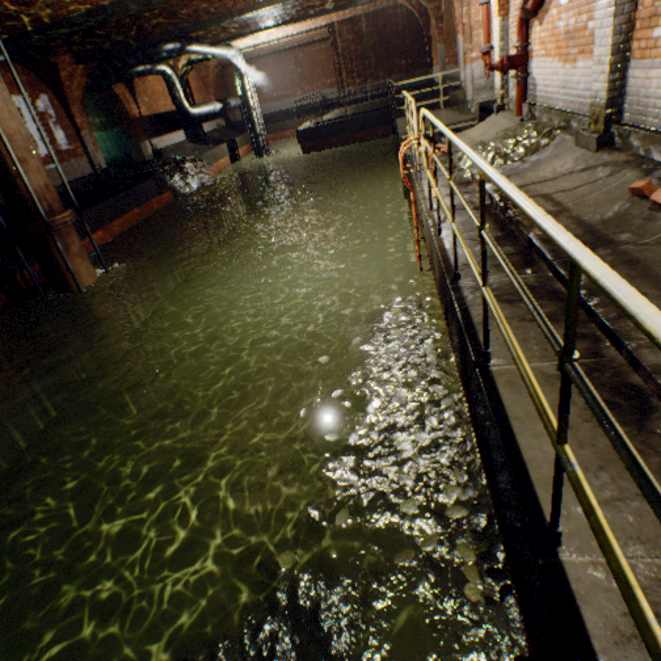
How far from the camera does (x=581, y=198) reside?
4.60m

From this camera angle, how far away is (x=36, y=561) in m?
8.13

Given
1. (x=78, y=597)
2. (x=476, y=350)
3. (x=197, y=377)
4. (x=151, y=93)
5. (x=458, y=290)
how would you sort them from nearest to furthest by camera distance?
(x=476, y=350) < (x=458, y=290) < (x=78, y=597) < (x=197, y=377) < (x=151, y=93)

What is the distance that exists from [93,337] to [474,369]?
10.1 meters

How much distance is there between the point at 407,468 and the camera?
8.14 meters

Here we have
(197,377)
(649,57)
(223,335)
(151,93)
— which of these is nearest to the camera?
(649,57)

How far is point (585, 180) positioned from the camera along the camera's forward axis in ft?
16.0

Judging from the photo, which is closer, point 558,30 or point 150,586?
point 558,30

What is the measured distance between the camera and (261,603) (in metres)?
7.12

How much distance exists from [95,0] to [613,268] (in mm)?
11254

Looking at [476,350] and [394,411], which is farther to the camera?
[394,411]

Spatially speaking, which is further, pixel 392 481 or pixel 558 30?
pixel 392 481

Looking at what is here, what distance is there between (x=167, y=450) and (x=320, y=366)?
4645 mm

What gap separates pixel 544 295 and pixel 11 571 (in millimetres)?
10260

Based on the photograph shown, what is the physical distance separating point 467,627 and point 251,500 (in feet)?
15.2

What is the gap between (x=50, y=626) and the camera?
7.22 m

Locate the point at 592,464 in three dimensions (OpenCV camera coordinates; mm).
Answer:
(1240, 634, 2127)

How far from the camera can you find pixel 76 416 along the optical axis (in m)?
11.1

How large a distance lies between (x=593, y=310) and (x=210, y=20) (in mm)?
15148

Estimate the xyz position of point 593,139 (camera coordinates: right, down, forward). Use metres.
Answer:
(3.16, -2.32, 5.14)

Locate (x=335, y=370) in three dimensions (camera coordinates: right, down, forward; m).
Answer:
(0.09, 1.09, 11.87)

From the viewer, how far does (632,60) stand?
4.63m

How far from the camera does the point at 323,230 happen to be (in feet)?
73.6
